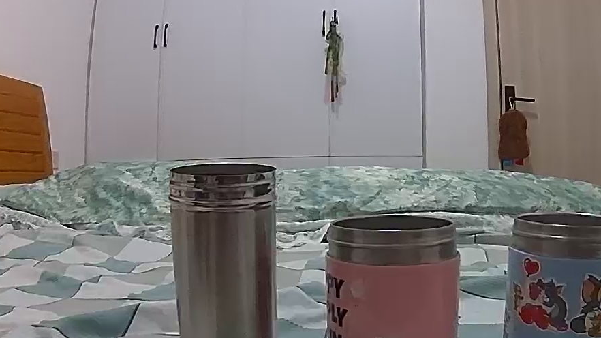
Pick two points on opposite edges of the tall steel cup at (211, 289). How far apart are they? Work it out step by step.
Real size ≈ 6.1 cm
Opposite edges: (176, 290), (276, 288)
Size in pixels = √((276 - 176)² + (290 - 288)²) = 100 px
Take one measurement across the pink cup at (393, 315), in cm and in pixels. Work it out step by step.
Real size ≈ 7.9 cm
Opposite edges: (326, 315), (458, 315)
Size in pixels = 458 - 326 = 132 px
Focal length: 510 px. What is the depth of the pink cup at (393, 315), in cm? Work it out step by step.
Distance from the camera = focal length · real size / size in pixels = 510 · 7.9 / 132 = 30.5 cm
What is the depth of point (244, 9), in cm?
234.9
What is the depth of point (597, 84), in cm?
236.0
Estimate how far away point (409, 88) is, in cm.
237.3
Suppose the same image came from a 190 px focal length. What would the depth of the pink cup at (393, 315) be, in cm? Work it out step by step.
Distance from the camera = focal length · real size / size in pixels = 190 · 7.9 / 132 = 11.4 cm
